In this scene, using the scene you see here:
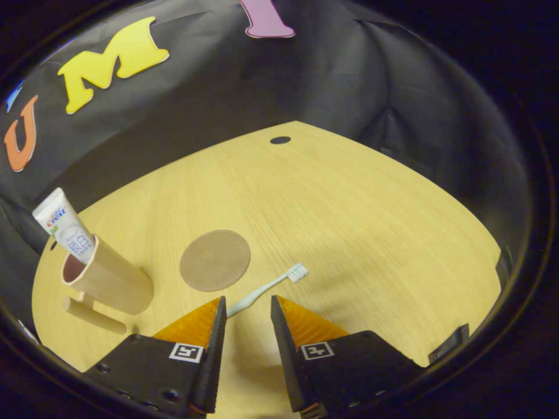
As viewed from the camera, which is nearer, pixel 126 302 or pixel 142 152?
pixel 126 302

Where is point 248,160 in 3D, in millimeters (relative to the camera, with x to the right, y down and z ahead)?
(-64, -121, 385)

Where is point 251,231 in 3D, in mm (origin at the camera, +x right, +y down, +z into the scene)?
(-35, 32, 234)

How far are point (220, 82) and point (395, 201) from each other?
0.51 m

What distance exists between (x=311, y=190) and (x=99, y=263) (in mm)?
291

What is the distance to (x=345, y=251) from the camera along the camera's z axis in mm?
193

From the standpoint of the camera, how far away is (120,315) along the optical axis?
0.14m

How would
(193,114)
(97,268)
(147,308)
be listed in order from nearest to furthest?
1. (97,268)
2. (147,308)
3. (193,114)

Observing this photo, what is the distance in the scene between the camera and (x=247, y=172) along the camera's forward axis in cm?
34.6

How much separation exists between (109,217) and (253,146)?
428mm

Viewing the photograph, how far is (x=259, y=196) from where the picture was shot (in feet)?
0.93

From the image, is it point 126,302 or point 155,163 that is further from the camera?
point 155,163

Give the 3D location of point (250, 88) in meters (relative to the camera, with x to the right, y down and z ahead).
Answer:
(-0.063, -0.390, 0.418)

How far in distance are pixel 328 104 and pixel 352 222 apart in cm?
50.5

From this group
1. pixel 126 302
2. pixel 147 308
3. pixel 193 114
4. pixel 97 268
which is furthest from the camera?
pixel 193 114

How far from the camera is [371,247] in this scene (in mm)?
191

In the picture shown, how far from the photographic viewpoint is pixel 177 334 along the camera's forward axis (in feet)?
0.23

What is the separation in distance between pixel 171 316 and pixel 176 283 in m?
0.05

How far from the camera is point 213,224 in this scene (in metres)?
0.25

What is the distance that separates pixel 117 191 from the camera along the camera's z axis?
1.404 ft

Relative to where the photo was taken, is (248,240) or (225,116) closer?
(248,240)

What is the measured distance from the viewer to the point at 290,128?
502 millimetres

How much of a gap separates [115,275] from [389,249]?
0.30 metres
